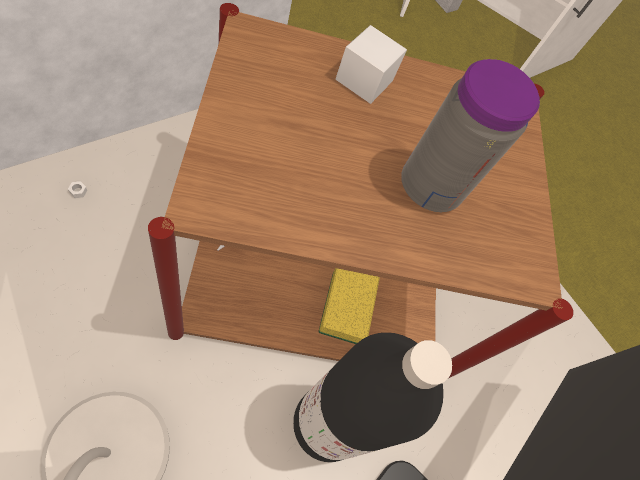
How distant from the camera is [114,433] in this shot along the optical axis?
1.776 ft

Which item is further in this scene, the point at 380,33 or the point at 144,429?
the point at 144,429

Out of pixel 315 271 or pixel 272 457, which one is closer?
pixel 272 457

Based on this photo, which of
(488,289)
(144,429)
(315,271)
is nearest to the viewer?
(488,289)

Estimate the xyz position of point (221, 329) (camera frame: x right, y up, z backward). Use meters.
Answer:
(-0.123, -0.112, -0.626)

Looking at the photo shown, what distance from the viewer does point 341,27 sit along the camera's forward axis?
6.337 ft

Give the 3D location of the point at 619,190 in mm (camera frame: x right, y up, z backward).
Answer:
(1102, 182, -1847)

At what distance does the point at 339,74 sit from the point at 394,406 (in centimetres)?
30.6

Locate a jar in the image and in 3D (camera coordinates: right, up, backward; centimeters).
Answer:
(469, 134), at (10.5, 7.4, -35.2)

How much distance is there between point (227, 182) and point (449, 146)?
178mm

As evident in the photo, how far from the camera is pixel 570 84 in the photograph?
206.7cm

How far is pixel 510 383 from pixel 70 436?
0.546 meters

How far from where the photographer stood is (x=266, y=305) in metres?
0.652

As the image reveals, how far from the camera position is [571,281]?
5.292ft

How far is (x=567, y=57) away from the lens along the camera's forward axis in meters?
2.083

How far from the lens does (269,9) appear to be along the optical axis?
43.51 inches

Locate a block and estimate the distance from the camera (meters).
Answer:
[370,63], 0.451 meters

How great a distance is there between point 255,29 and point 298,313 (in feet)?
1.133

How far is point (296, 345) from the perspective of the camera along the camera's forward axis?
0.636 meters
